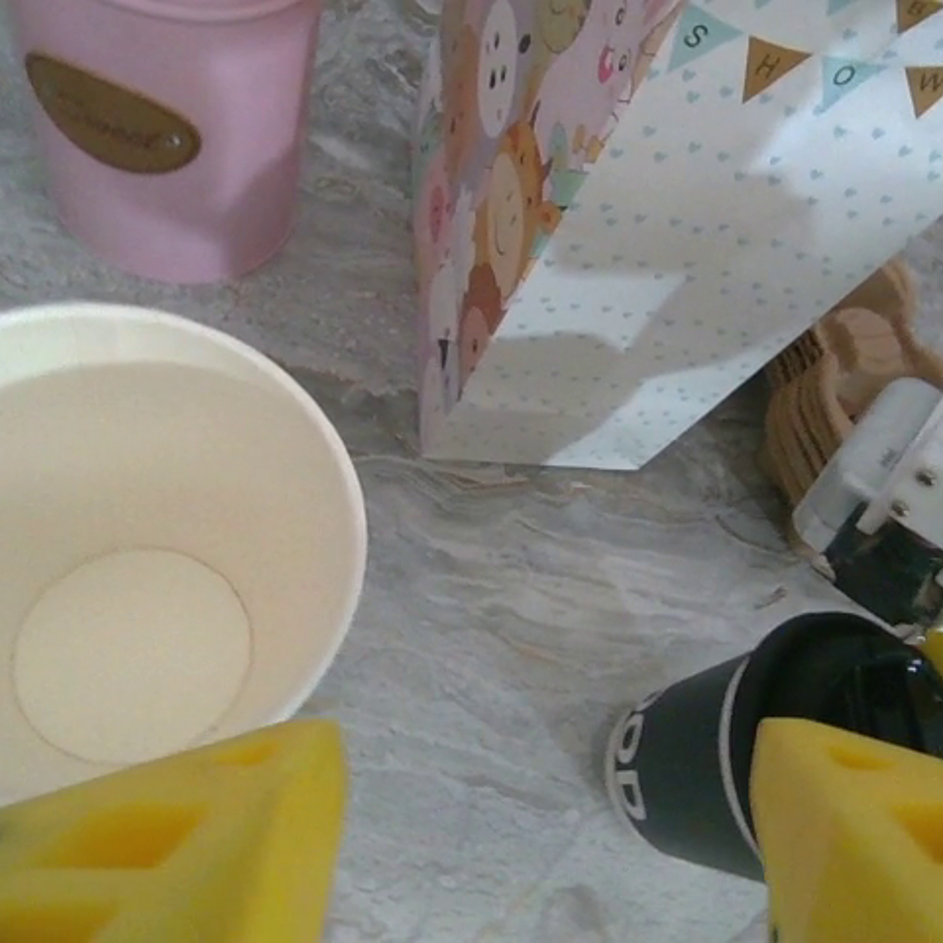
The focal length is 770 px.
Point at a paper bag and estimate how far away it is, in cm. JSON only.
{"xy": [747, 236], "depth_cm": 23.4}
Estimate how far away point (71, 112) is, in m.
0.264
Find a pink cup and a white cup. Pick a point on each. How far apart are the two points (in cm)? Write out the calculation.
Pink cup: at (175, 116), depth ≈ 26.1 cm
White cup: at (118, 572), depth ≈ 21.9 cm
Difference in the image plane ≈ 15.0 cm
Depth difference = 26.1 - 21.9 = 4.2 cm
Distance = sqrt(difference in the image plane^2 + depth difference^2) = sqrt(15.0^2 + 4.2^2) = 15.6 cm
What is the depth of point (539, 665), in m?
0.333
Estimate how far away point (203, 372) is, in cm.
15.5
